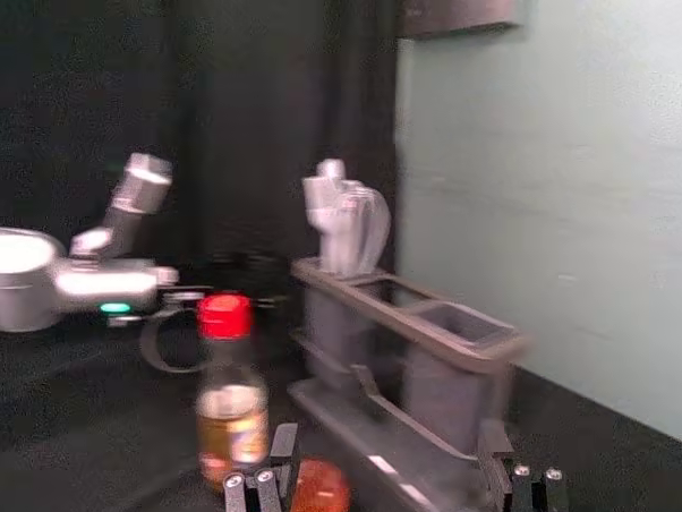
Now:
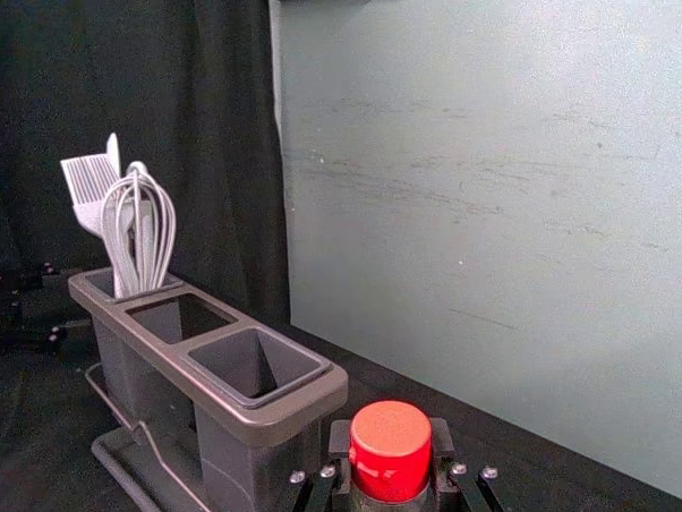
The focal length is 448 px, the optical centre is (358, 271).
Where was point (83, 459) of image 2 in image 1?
[279, 399]
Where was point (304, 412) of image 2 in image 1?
[504, 355]
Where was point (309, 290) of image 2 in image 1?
hidden
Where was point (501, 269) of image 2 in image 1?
[607, 285]
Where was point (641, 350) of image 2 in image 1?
out of view
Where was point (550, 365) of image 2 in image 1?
[650, 378]
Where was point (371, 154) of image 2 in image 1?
[486, 175]
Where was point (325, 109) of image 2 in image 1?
[446, 133]
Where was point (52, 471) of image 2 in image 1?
hidden
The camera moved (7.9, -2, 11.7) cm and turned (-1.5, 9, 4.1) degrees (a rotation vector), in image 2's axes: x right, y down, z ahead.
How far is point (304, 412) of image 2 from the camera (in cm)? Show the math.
Same point in image 1: (504, 355)
Lens distortion: small
Without the rotation = (504, 355) rotated by (1.5, -9, -4.1) degrees = (434, 332)
Parallax in x = 434 − 304 = 130 px
Pixels from centre = 434 − 358 = 76 px
Depth = (focal length × move right − pixels from centre × move ahead) / parallax = (448 × 7.9 − 76 × 11.7) / 130 = (3539.2 − 889.2) / 130 = 2650 / 130 = 20.4 cm
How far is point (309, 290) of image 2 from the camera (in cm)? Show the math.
Same point in image 1: hidden, so can't triangulate
Estimated depth ≈ 101.8 cm
